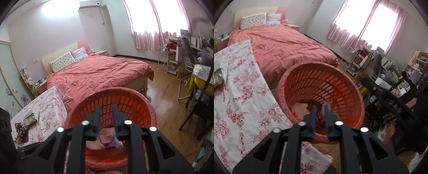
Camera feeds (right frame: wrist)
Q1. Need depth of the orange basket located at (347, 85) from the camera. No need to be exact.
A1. 33 cm.

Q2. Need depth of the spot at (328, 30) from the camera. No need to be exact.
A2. 221 cm.

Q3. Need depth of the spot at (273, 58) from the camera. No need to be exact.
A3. 59 cm.

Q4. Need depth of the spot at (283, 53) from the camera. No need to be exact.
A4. 69 cm.

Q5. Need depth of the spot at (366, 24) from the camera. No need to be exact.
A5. 140 cm.

